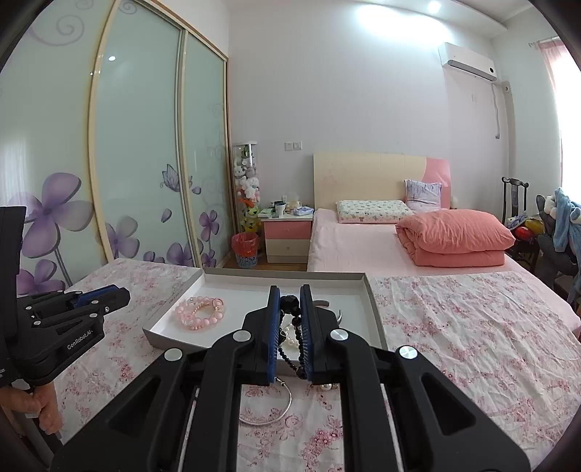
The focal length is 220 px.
Give me the range from the camera to the spot at [142, 90]. Roughly is fine.

0.9 m

Find the depth of the grey shallow tray @ [374, 320]. Roughly is fine.

0.3 m

I want to know how far the spot at [228, 203] is from the camera. Roughly is fine.

2.3 m

